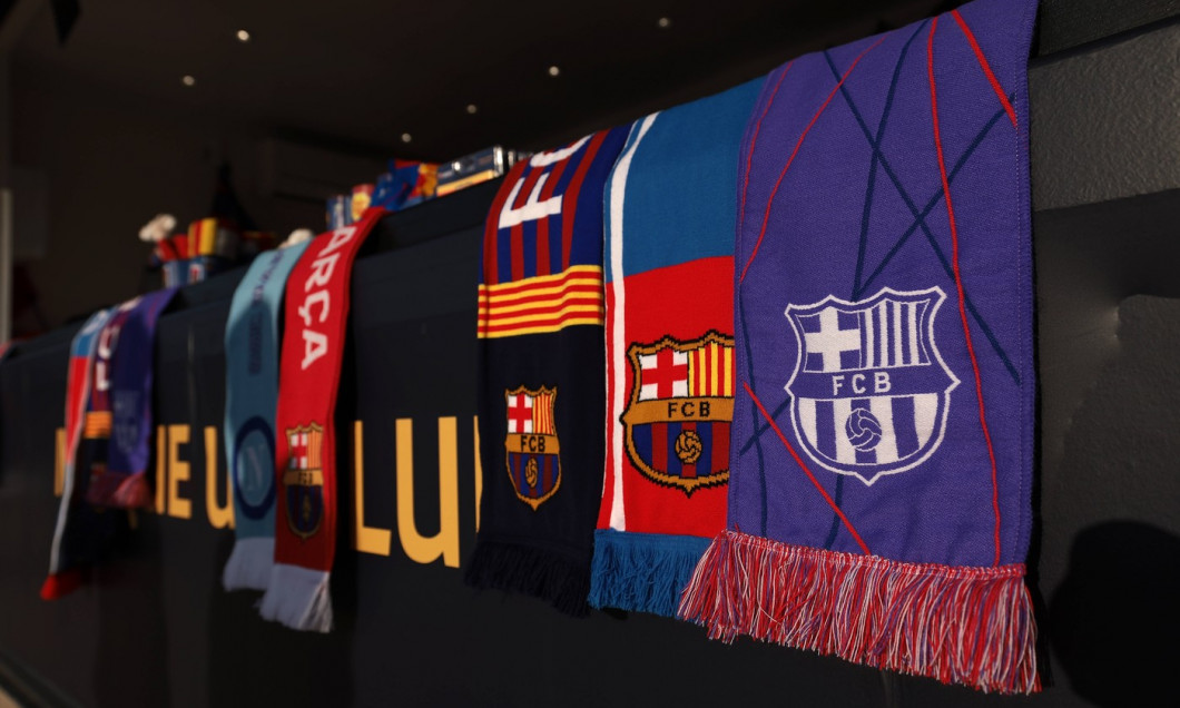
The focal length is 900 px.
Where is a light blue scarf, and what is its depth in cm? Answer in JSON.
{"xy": [255, 414], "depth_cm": 96.4}
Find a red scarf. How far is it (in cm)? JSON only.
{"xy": [311, 428], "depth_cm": 86.6}
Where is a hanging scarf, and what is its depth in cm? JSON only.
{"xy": [670, 351], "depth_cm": 57.7}
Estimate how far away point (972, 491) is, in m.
0.45
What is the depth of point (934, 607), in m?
0.45
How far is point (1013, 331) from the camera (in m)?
0.45
